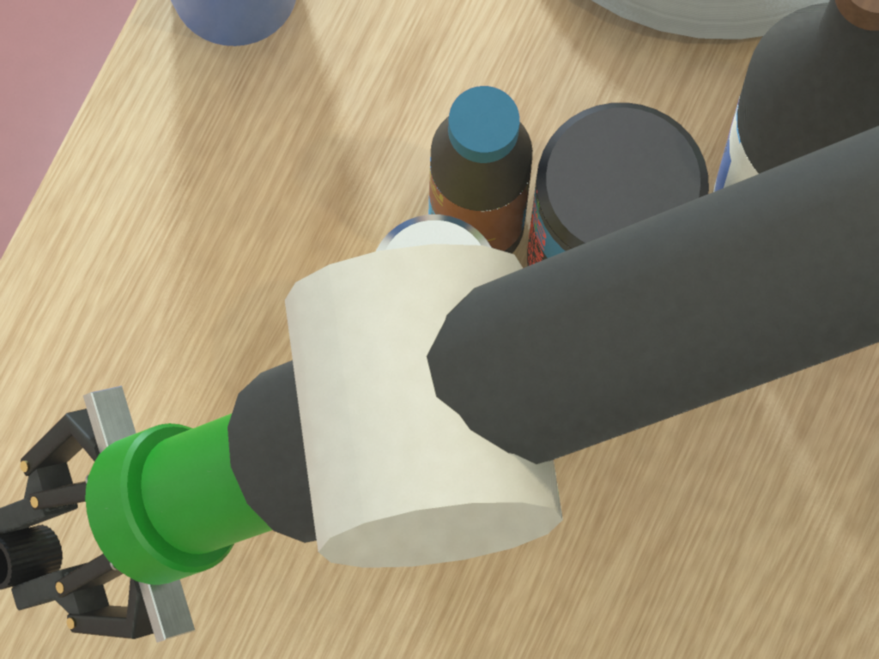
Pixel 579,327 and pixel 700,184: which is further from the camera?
pixel 700,184
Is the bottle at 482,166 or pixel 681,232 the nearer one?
pixel 681,232
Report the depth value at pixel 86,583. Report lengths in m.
1.29 meters
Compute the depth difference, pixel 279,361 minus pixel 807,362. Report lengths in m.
0.40 meters
